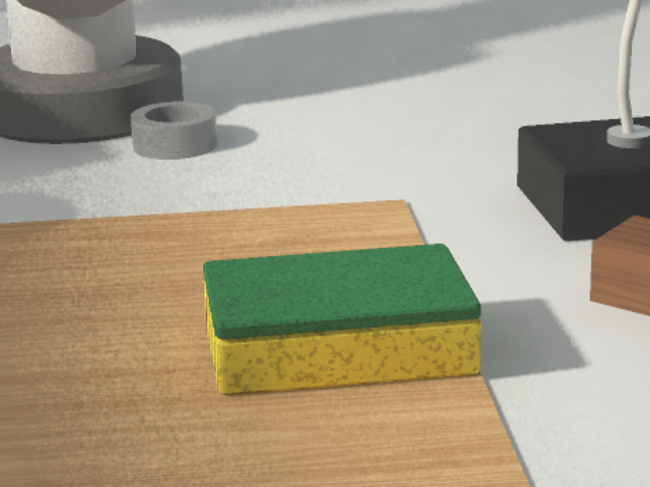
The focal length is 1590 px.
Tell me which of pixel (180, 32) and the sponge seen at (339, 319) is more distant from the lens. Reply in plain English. The farther one is pixel (180, 32).
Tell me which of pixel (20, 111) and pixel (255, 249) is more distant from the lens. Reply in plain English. The farther one is pixel (20, 111).
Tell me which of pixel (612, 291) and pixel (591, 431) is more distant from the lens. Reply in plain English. The farther one is pixel (612, 291).
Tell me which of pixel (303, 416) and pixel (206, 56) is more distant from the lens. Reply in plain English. The farther one is pixel (206, 56).
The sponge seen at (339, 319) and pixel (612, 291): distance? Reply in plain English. 14.0cm or so.
